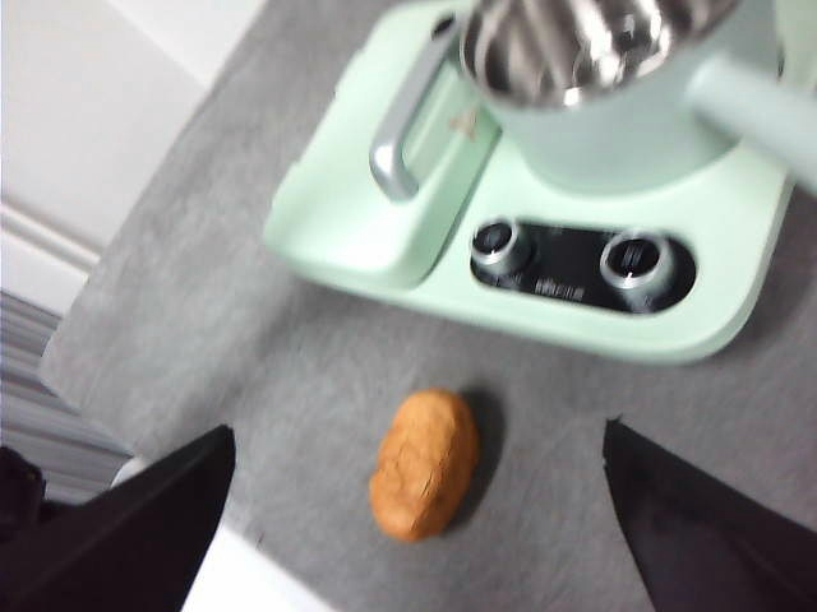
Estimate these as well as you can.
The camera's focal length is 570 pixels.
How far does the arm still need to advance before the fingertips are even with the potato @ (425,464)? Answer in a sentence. Only counting the approach direction, the potato @ (425,464) is forward of the fingertip plane by 17.7 cm.
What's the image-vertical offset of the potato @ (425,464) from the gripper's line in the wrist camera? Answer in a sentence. Relative to where the jaws point in the wrist view, the potato @ (425,464) is 13.8 cm down.
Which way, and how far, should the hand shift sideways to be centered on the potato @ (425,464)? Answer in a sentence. The TCP must translate sideways to align with the potato @ (425,464), by 0.3 cm right.
